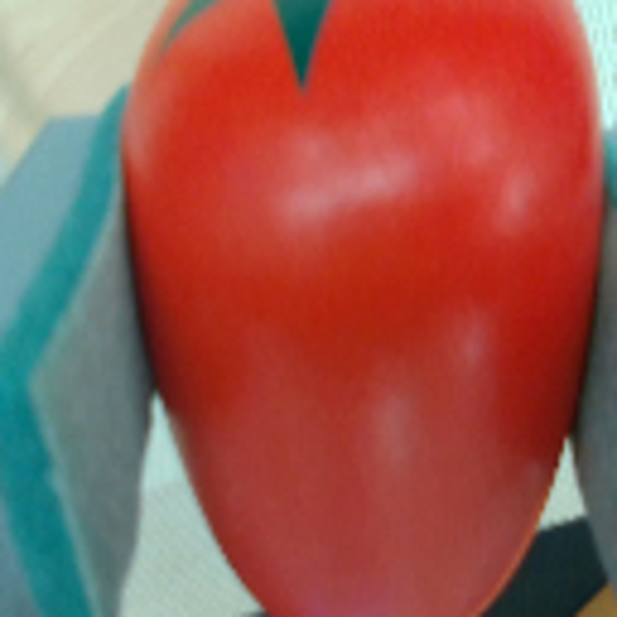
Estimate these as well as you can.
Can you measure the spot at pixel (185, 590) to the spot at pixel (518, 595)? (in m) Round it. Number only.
0.11
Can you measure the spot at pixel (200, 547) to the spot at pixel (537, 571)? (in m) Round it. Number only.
0.11
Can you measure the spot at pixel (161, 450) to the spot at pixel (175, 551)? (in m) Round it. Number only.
0.03
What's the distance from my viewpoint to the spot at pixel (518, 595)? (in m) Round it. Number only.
0.20
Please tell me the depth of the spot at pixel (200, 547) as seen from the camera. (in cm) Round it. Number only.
20
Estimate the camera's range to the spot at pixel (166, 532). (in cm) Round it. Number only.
20
